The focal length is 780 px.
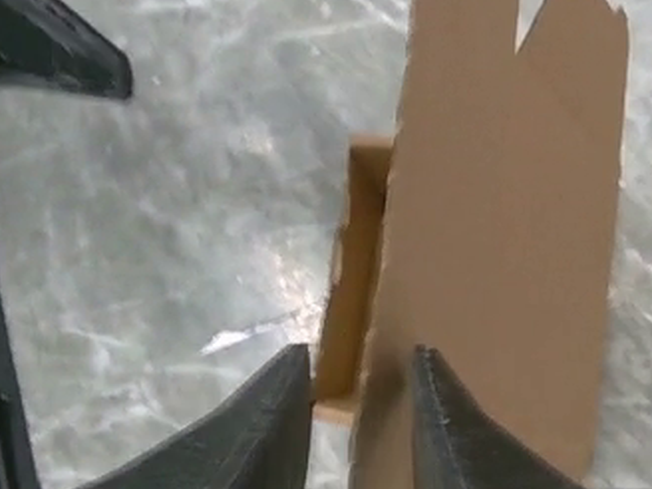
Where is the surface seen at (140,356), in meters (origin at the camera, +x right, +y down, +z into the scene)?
(-0.092, 0.056, 0.395)

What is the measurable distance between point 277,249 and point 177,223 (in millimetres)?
57

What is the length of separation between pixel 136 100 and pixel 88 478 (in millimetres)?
197

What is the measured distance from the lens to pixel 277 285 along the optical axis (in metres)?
0.38

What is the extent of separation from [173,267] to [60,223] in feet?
0.24

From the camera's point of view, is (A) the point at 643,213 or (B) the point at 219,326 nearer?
(A) the point at 643,213

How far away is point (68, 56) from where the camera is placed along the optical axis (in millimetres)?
188

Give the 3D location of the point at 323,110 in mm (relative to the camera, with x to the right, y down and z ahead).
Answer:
(-1, -67, 394)

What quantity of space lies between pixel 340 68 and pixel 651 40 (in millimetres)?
149

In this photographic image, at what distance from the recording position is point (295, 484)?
0.13m

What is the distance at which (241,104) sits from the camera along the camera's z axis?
0.41 meters

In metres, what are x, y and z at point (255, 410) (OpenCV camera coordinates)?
(-0.010, 0.023, 0.108)

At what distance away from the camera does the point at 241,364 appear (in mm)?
377

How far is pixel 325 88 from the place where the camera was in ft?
1.30

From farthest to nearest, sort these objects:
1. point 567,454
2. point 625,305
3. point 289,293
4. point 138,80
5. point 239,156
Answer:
1. point 138,80
2. point 239,156
3. point 289,293
4. point 625,305
5. point 567,454

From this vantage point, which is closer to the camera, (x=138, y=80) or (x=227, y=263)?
(x=227, y=263)

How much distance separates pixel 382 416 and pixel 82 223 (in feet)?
1.01

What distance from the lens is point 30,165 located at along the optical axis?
0.44 meters

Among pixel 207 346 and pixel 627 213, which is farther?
pixel 207 346

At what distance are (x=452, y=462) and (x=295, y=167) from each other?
312 millimetres

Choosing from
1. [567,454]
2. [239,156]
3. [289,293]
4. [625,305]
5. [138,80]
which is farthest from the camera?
[138,80]

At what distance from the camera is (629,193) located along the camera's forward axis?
13.30 inches

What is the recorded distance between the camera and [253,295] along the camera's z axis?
0.38m
